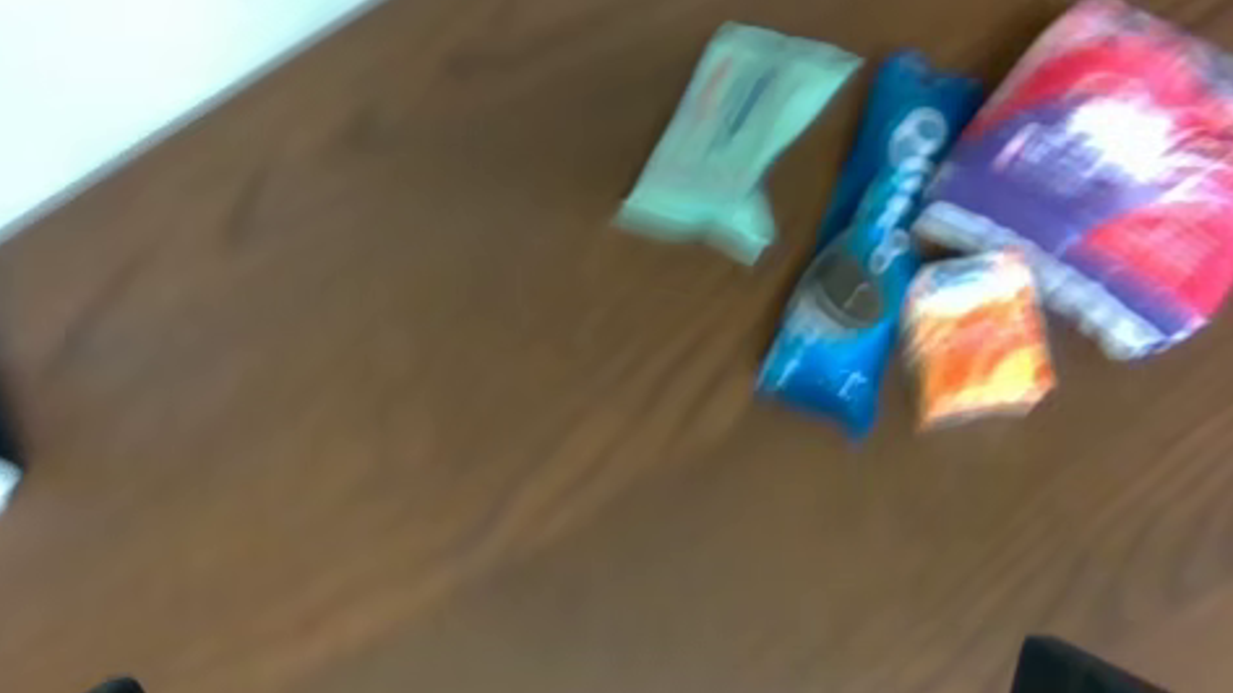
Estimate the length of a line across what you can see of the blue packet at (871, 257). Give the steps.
Actual size ≈ 19.0 cm
Edge pixels: (811, 411), (944, 74)
Size in pixels = √((944 - 811)² + (411 - 74)²) = 362 px
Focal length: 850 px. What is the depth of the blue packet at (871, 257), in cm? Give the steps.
Distance = focal length × actual size / size in pixels = 850 × 19.0 / 362 = 44.6 cm
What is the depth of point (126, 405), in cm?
50.2
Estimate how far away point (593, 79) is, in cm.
49.8
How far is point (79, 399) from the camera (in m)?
0.51
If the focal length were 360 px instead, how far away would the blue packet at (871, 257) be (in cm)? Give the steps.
Distance = focal length × actual size / size in pixels = 360 × 19.0 / 362 = 18.9 cm
